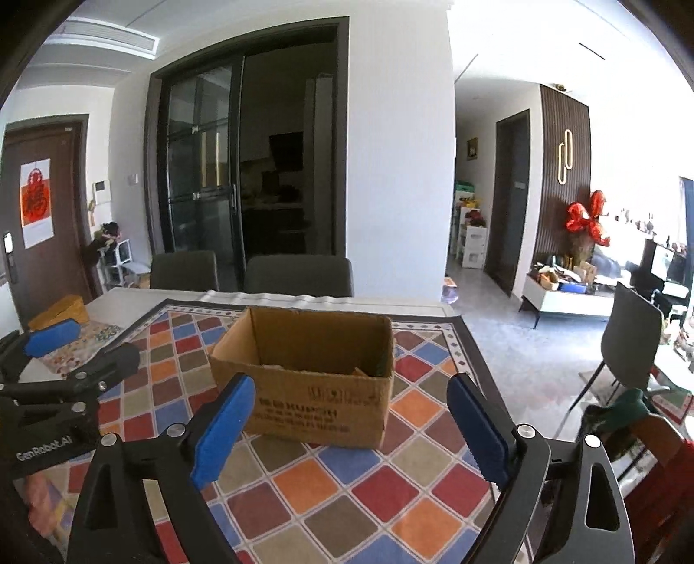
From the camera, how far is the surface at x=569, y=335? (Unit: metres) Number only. 1.846
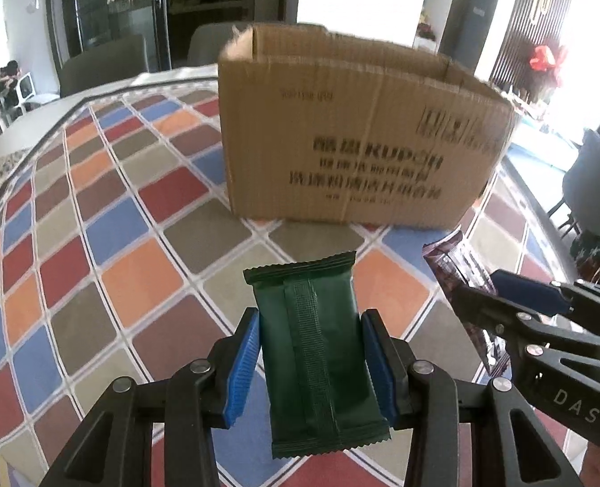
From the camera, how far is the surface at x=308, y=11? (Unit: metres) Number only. 0.949
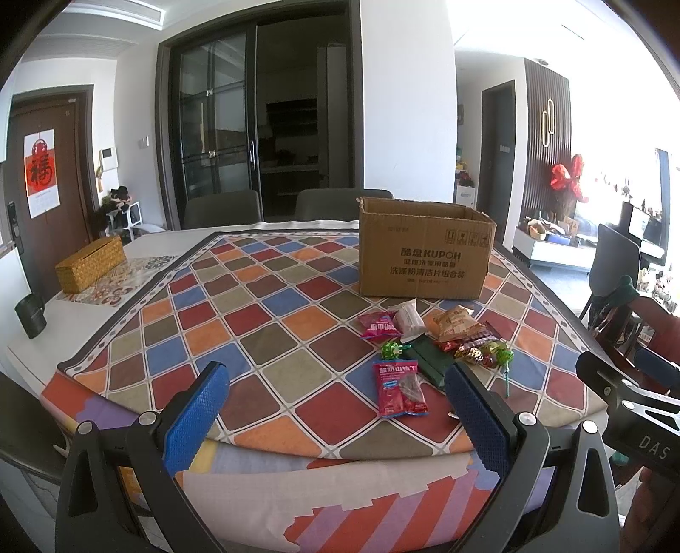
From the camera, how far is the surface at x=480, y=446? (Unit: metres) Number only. 0.067
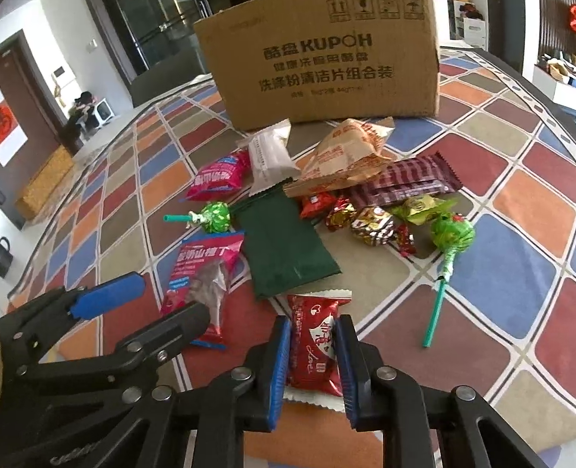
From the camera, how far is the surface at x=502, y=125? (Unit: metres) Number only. 0.197
